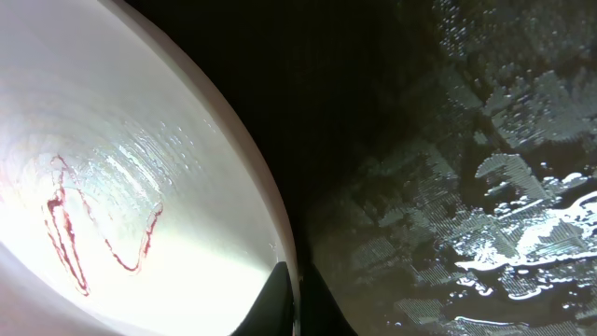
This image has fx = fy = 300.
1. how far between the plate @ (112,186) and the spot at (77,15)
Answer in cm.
It comes to 5.8 cm.
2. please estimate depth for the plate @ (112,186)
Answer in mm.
Roughly 114 mm from the viewpoint.
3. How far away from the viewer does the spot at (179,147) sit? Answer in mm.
Close to 97 mm.
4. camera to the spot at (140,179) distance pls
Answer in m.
Maybe 0.108 m.
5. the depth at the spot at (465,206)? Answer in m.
Maybe 0.078 m.
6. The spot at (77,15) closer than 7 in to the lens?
Yes.
